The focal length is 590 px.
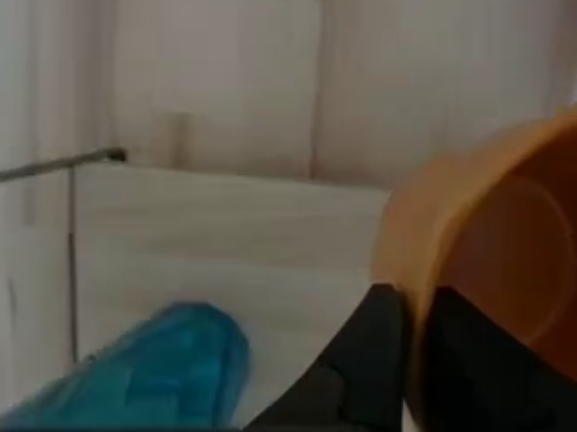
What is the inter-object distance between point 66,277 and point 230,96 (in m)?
0.152

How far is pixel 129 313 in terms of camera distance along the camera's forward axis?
323 mm

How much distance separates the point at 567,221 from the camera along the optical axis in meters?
0.168

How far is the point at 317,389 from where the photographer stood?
6.6 cm

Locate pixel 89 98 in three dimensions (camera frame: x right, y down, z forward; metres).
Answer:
(-0.112, -0.067, 0.348)

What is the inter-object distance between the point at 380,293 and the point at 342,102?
0.236 metres

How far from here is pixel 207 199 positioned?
301 millimetres

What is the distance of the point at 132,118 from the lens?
1.135 feet

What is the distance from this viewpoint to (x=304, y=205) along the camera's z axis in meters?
0.293

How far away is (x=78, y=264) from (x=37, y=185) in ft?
0.237

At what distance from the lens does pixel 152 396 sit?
0.749 feet

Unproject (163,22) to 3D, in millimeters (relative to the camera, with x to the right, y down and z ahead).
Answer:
(-68, -107, 332)

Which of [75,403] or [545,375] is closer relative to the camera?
[545,375]

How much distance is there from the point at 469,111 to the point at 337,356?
0.264m

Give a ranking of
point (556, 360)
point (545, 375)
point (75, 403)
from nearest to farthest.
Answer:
point (545, 375)
point (556, 360)
point (75, 403)

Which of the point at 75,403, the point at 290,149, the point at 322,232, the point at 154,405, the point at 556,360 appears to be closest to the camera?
the point at 556,360

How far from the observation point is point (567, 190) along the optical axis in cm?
16.1

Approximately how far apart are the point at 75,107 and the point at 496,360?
0.326 m

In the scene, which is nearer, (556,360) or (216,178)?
(556,360)

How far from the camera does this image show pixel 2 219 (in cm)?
37.3

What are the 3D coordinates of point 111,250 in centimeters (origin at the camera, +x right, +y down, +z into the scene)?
(-9.1, 1.8, 31.7)

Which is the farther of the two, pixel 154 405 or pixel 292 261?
pixel 292 261

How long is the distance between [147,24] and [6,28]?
3.24 inches
